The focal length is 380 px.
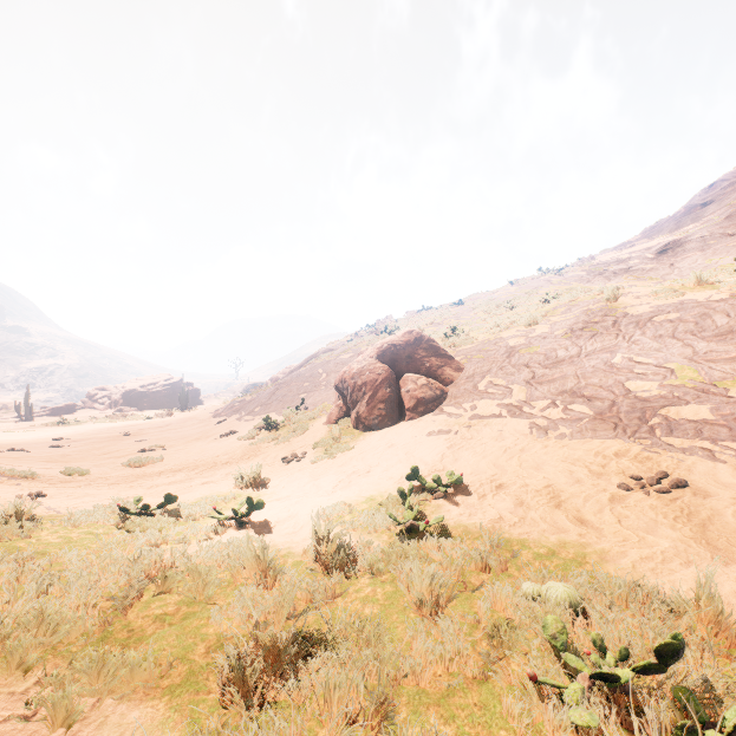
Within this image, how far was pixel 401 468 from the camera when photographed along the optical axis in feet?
23.2

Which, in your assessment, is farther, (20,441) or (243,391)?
(243,391)

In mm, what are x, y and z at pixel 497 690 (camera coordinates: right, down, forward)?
(759, 1888, 2204)

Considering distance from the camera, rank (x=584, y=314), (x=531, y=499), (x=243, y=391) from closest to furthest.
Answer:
(x=531, y=499), (x=584, y=314), (x=243, y=391)

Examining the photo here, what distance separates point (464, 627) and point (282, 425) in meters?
10.8

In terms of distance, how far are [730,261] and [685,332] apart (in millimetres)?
11579

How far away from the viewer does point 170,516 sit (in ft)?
17.5

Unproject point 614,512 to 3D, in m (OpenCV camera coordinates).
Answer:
(2.93, 1.72, 4.51)

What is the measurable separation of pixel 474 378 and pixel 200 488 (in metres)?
7.32

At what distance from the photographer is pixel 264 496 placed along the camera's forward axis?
6.53m

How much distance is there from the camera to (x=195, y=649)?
2627mm

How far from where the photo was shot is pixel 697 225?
2101cm

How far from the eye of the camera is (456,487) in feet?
19.2

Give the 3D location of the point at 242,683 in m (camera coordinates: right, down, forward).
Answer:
(-0.74, 1.87, 2.22)

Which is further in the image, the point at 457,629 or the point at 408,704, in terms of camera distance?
the point at 457,629

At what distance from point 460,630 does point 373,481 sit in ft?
12.8

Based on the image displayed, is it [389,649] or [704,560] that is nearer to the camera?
[389,649]

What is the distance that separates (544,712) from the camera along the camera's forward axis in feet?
6.48

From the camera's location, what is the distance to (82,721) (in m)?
1.98

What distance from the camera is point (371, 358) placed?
11.2 metres

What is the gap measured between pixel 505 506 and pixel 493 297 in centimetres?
1708

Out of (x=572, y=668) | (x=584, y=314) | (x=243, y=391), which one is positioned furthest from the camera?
(x=243, y=391)

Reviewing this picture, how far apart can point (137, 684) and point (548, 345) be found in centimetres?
1044
